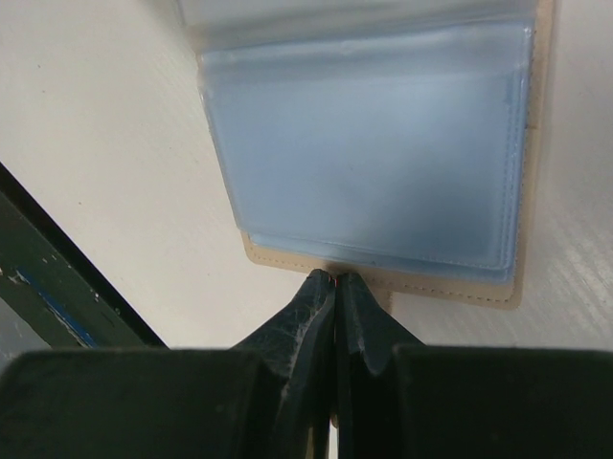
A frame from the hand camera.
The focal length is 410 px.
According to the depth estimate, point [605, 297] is 4.3 inches from the camera.
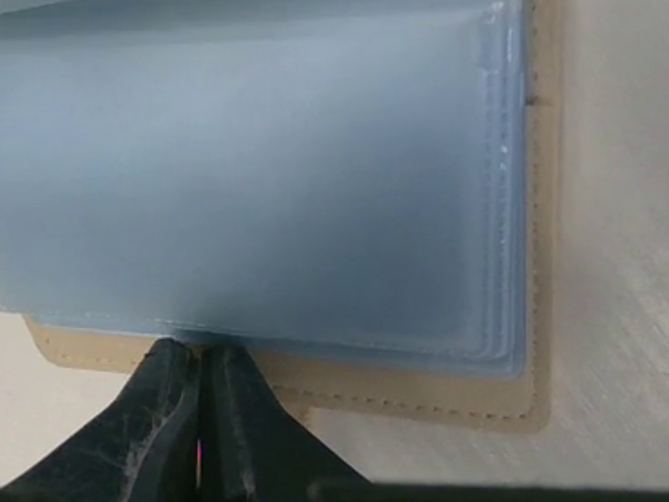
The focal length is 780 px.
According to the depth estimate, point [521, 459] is 5.6 inches from the camera.
